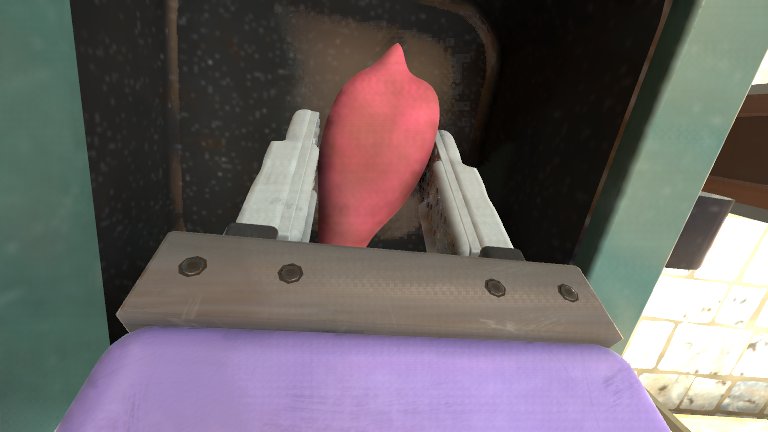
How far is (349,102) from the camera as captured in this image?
0.401 ft

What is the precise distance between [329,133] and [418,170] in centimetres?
4.0

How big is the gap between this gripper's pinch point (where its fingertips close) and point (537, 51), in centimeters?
10.6

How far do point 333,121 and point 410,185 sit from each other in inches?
1.62

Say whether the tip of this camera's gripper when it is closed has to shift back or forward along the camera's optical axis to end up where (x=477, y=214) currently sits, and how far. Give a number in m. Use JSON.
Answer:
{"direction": "back", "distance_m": 0.049}

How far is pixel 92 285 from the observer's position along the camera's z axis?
9.5cm

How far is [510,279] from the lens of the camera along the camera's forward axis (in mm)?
71

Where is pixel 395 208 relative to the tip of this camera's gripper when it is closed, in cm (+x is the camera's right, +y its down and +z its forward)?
(1.1, 3.0, -1.2)

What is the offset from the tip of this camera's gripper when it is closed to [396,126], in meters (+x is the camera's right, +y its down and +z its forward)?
(0.011, -0.002, -0.028)

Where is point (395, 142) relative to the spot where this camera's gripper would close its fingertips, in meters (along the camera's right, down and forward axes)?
(0.010, 0.004, -0.027)

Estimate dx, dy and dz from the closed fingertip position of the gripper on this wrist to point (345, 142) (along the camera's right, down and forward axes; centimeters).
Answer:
(-1.0, 0.4, -2.4)

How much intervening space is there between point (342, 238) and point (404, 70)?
0.075 m

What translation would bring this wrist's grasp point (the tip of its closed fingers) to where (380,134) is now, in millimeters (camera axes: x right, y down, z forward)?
(4, 1, -26)

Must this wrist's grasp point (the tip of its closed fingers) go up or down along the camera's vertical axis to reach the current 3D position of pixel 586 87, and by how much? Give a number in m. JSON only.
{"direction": "up", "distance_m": 0.020}

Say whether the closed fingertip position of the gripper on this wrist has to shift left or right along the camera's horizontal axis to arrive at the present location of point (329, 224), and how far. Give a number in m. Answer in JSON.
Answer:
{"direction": "left", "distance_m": 0.019}

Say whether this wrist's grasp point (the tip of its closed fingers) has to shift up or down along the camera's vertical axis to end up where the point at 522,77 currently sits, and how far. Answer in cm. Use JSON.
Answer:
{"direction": "up", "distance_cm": 4.8}

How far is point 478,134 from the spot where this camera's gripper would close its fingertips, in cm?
11.3

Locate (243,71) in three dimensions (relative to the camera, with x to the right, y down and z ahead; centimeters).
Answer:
(-9.3, -9.6, 20.7)

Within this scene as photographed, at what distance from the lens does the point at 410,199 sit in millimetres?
243

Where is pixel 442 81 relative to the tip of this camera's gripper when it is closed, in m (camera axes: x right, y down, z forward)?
(0.047, -0.061, 0.068)
